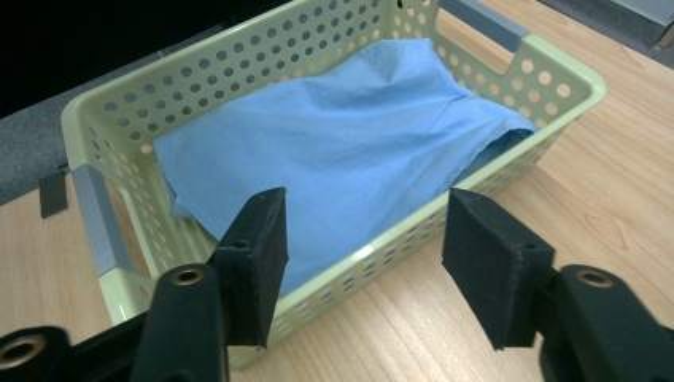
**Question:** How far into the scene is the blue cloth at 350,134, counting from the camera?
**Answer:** 10.4 inches

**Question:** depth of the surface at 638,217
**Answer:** 9.6 inches

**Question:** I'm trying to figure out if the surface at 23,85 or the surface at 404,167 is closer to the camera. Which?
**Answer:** the surface at 404,167

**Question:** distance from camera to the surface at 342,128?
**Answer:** 10.6 inches

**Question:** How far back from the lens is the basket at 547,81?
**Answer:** 9.0 inches

